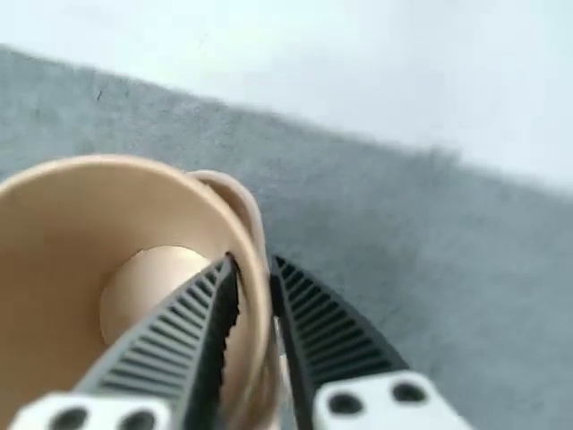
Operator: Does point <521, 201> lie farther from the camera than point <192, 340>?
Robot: yep
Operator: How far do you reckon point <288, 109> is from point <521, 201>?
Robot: 0.211 meters
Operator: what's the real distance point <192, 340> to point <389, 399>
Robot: 0.046 meters
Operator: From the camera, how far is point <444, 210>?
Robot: 0.337 meters
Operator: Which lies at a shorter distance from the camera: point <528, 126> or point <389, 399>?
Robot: point <389, 399>
